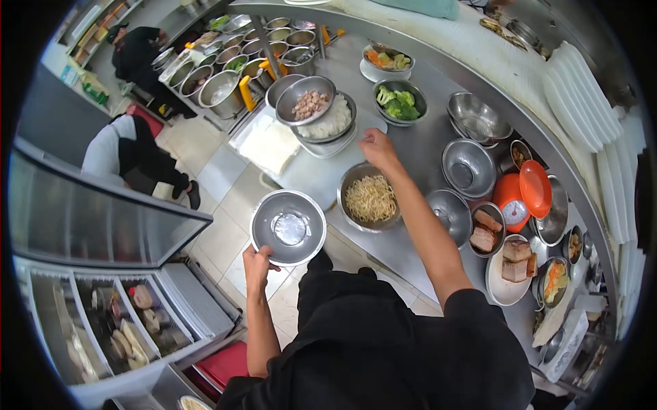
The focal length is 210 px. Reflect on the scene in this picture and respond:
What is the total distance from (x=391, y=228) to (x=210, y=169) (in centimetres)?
152.8

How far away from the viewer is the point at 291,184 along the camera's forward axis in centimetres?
57.2

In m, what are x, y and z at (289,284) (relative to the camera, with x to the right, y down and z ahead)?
(-0.265, 0.552, 1.285)

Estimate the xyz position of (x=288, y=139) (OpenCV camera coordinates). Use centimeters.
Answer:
(-12.3, -18.1, 59.5)

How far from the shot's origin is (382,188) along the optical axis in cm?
53.4

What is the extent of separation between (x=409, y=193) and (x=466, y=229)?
209 mm

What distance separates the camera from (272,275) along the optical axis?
51.98 inches

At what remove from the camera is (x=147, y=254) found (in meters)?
0.95

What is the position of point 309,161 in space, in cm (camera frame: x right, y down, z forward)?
(-5.8, -10.9, 58.8)

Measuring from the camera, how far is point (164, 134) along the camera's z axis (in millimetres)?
1609

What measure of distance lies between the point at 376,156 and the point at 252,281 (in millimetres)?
357

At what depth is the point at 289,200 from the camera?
50.5 cm

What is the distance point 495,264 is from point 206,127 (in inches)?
83.83

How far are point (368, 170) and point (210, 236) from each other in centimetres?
135.4

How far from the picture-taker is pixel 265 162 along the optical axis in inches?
23.14

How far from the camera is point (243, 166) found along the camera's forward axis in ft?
5.12

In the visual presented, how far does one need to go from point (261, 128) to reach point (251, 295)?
19.09 inches

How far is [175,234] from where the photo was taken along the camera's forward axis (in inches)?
40.89
